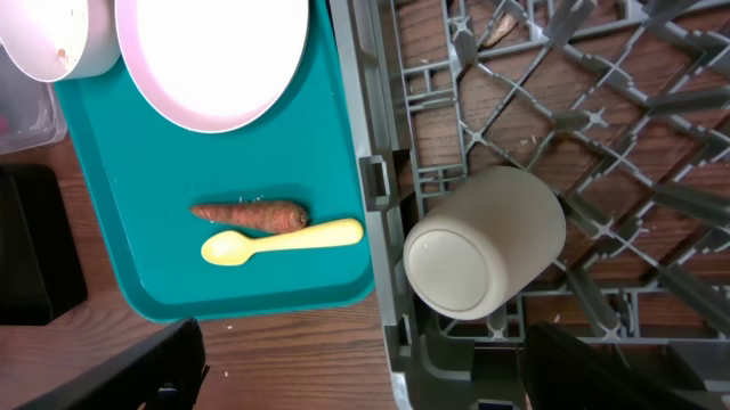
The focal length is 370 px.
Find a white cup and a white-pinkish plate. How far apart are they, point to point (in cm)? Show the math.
White cup: at (485, 240), depth: about 16.7 cm
White-pinkish plate: at (211, 51), depth: about 31.9 cm
Gap in the image plane: about 23.8 cm
Depth gap = 31.9 - 16.7 = 15.2 cm
Distance = sqrt(gap in the image plane^2 + depth gap^2) = sqrt(23.8^2 + 15.2^2) = 28.2 cm
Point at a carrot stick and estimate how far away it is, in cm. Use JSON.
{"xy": [277, 216], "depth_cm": 30.4}
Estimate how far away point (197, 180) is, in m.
0.35
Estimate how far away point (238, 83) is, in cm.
31.6
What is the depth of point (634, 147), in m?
0.24
